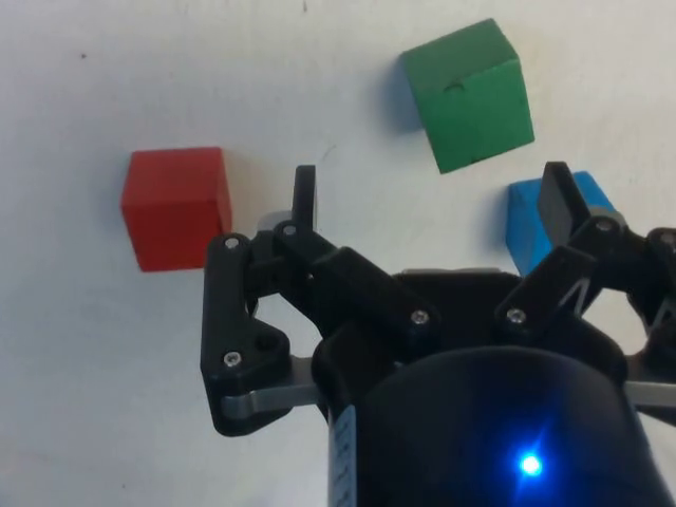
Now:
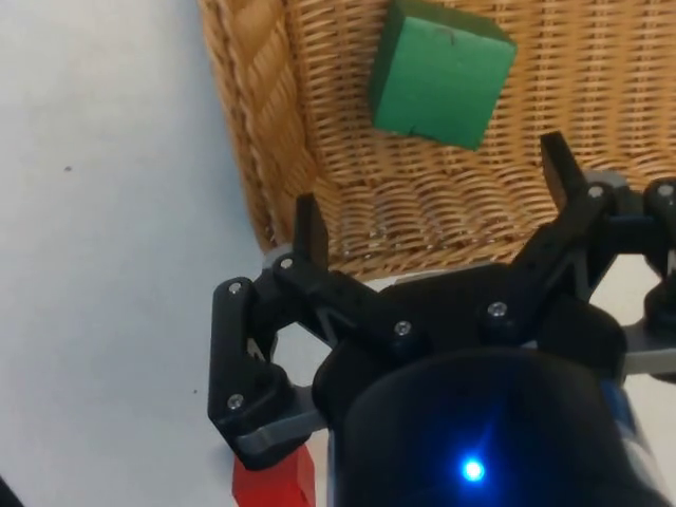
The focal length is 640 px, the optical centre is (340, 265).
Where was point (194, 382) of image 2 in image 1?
[84, 39]
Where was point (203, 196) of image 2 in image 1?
out of view
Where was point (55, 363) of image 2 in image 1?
out of view
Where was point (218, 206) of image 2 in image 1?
out of view
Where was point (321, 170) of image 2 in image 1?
out of view
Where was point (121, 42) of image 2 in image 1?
out of view
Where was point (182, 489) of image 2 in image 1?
[47, 223]
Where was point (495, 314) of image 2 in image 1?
moved
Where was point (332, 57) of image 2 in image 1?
out of view
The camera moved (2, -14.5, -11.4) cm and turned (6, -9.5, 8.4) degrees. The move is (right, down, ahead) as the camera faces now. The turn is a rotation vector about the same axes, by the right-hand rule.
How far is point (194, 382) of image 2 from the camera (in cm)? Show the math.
Same point in image 1: (84, 39)
Lens distortion: small
Corrected for the turn = (84, 39) rotated by (-6, 9.5, -8.4) degrees = (183, 150)
Shift in y = 150 - 382 = -232 px
Pixels from centre = 150 - 265 = -115 px
Depth = (focal length · move down - pixels from centre · move ahead) / shift = (640 · (-14.5) - (-115) · (-11.4)) / (-232) = (-9280 - 1311) / (-232) = -10591 / (-232) = 45.7 cm
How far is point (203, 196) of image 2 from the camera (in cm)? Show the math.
Same point in image 1: out of view, so can't triangulate
Depth by eye ≈ 37.6 cm
